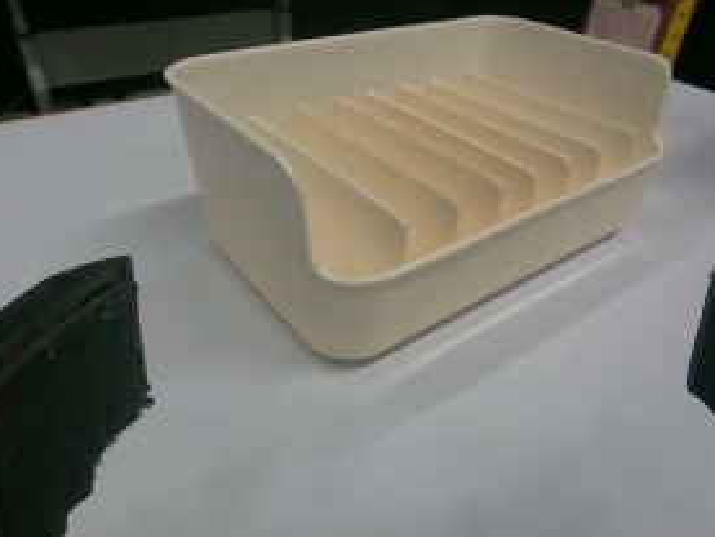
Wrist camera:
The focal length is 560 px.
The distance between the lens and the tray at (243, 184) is 9 inches.
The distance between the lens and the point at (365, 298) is 8 inches.
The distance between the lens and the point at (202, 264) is 11 inches.
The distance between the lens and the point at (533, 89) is 14 inches.
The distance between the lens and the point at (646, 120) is 12 inches.
